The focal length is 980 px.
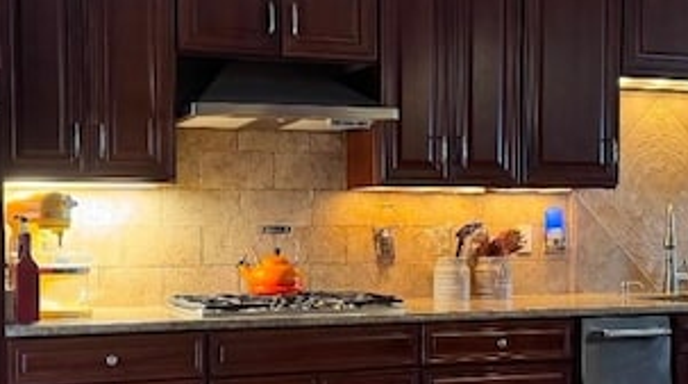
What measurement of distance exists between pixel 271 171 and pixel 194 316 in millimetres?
917

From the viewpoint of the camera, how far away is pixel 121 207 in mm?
3727

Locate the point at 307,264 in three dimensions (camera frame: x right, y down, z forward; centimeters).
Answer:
(-15, 30, 402)

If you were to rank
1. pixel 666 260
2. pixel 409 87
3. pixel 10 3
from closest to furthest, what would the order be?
pixel 10 3 < pixel 409 87 < pixel 666 260

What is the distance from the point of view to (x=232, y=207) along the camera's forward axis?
390cm

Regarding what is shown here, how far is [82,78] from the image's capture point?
333 cm

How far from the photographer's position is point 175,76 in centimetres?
350

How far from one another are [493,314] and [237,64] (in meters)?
1.32

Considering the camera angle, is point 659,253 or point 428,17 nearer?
point 428,17

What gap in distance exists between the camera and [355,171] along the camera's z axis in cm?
398

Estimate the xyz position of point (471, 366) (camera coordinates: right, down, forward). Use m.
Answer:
(0.46, 0.64, 3.59)

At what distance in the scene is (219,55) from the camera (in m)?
3.55

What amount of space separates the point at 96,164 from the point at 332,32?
1.02m

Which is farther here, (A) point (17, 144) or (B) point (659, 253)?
(B) point (659, 253)

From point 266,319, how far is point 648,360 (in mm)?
1552

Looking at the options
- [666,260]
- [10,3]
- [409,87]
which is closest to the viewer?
[10,3]

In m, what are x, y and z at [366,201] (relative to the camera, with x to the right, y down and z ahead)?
(0.09, 0.04, 4.13)

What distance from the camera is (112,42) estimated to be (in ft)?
11.0

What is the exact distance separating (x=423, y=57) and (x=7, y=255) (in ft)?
5.67

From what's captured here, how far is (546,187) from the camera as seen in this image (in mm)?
4097

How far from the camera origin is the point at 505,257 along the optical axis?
418cm

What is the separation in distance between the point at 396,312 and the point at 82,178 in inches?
46.9
